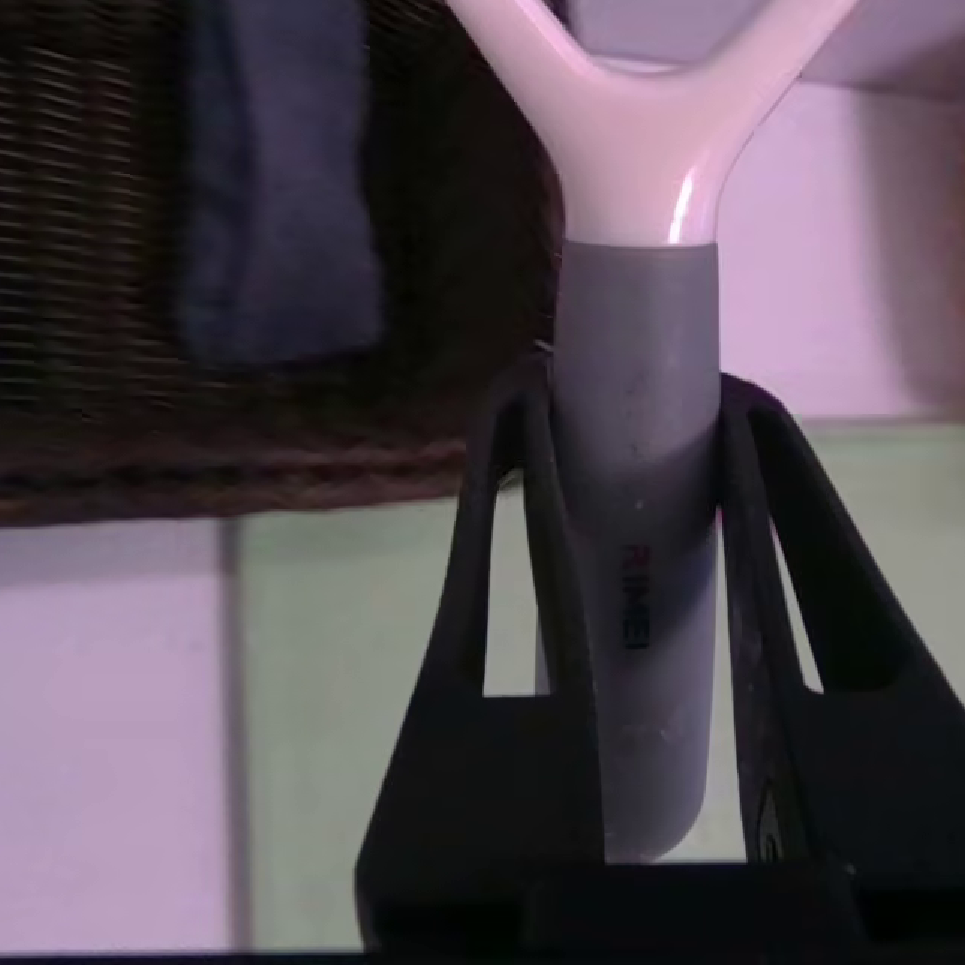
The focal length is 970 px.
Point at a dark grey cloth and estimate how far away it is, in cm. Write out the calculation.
Location: (279, 295)
Edges: (189, 161), (358, 161)
Span in pixels = 358 − 189 = 169 px
Real span ≈ 5.0 cm
Distance = focal length × real span / span in pixels = 970 × 5.0 / 169 = 28.7 cm
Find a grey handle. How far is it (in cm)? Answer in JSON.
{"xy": [639, 295], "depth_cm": 10.8}
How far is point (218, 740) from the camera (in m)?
0.312
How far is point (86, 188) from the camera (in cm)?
33.0
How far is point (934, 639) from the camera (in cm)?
41.1
